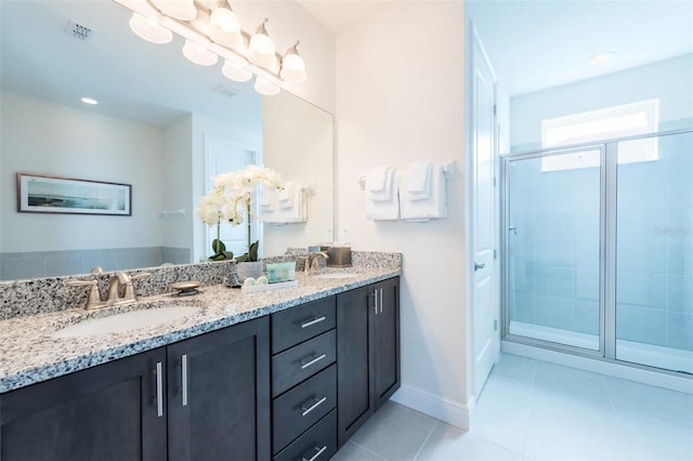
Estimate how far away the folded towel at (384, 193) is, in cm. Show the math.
Endpoints: (380, 166), (383, 220)
Real size ≈ 34.3 cm
Apparent size = √((383 - 380)² + (220 - 166)²) = 54 px
Focal length ≈ 290 px
Depth = focal length × real size / apparent size = 290 × 34.3 / 54 = 184.2 cm
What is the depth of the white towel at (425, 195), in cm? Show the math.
Endpoints: (423, 161), (423, 220)
Real size ≈ 34.1 cm
Apparent size = 220 - 161 = 59 px
Depth = focal length × real size / apparent size = 290 × 34.1 / 59 = 167.6 cm
